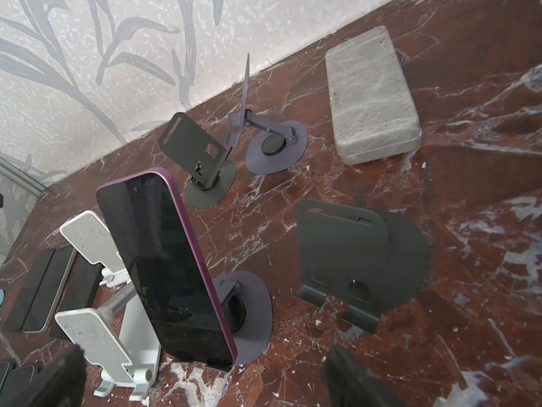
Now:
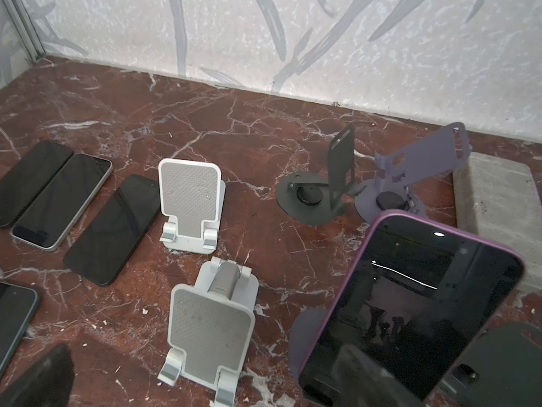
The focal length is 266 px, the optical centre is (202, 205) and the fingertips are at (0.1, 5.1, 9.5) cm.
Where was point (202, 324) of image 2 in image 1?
[85, 336]
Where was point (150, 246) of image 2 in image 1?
[102, 292]
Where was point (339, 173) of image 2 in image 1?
[196, 154]
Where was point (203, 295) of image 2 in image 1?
[67, 314]
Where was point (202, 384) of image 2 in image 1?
[128, 386]
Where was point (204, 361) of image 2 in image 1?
[113, 366]
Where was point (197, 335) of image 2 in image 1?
[91, 346]
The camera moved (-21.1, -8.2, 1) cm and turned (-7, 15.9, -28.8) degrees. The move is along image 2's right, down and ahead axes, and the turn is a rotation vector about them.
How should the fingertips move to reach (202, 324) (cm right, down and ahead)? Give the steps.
In image 1: (85, 336)
Lens distortion: small
Without the rotation = (85, 336) rotated by (7, -15.9, 28.8) degrees = (-62, 219)
Disparity in x = -62 − 202 = -264 px
Pixels from centre = -62 − 202 = -264 px
Depth = (focal length × move right − pixels from centre × move ahead) / disparity = (266 × (-21.1) − (-264) × 1) / (-264) = (-5612.6 − (-264)) / (-264) = -5348.6 / (-264) = 20.3 cm
Right of the camera ≈ 0.0 cm
Down from the camera ≈ 8.4 cm
Offset = (right, down, depth) − fingertips = (0.0, 8.4, 20.3) − (0.1, 5.1, 9.5) = (-0.1, 3.3, 10.8) cm
Between the fingers? no
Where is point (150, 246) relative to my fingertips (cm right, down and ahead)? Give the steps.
In image 1: (102, 292)
Lens distortion: small
Without the rotation = (102, 292) rotated by (7, -15.9, 28.8) degrees = (-17, 183)
Disparity in x = -17 − 150 = -167 px
Pixels from centre = -17 − 202 = -219 px
Depth = (focal length × move right − pixels from centre × move ahead) / disparity = (266 × (-21.1) − (-219) × 1) / (-167) = (-5612.6 − (-219)) / (-167) = -5393.6 / (-167) = 32.3 cm
Right of the camera ≈ -6.3 cm
Down from the camera ≈ 4.6 cm
Offset = (right, down, depth) − fingertips = (-6.3, 4.6, 32.3) − (0.1, 5.1, 9.5) = (-6.4, -0.5, 22.8) cm
Between the fingers? no
